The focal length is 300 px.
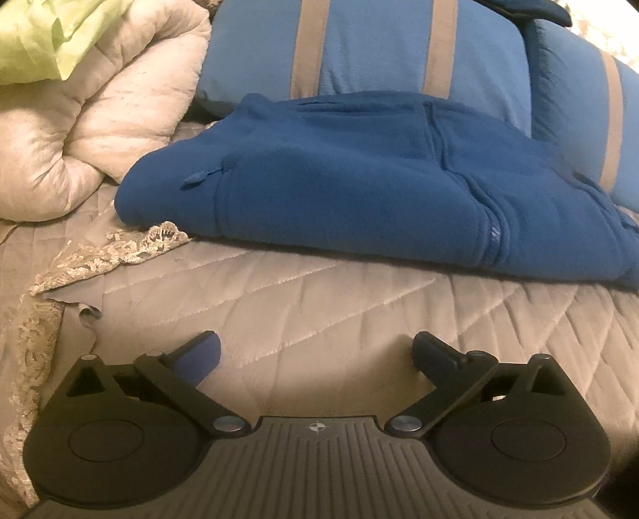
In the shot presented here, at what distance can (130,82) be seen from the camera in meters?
0.28

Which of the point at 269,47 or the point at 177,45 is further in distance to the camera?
the point at 269,47

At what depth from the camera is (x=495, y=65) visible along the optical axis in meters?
0.34

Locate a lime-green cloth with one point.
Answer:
(49, 33)

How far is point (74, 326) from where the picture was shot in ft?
0.42

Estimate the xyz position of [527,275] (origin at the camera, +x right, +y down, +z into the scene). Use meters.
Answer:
(0.144, 0.010, 0.170)

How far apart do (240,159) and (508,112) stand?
0.43 m

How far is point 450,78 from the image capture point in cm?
36.2

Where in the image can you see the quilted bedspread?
(319, 303)

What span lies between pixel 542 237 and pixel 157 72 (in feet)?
1.50

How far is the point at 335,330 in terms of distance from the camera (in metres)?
0.15

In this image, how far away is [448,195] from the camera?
166 mm

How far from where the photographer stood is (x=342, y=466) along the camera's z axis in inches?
1.87

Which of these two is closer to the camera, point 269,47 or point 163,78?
point 163,78

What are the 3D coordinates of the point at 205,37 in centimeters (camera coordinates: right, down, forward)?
(-18.2, -36.1, 36.0)

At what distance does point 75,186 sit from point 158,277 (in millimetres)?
212

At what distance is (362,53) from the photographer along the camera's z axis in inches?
14.45

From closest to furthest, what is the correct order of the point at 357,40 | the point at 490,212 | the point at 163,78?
1. the point at 490,212
2. the point at 163,78
3. the point at 357,40

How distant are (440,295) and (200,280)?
0.479 ft
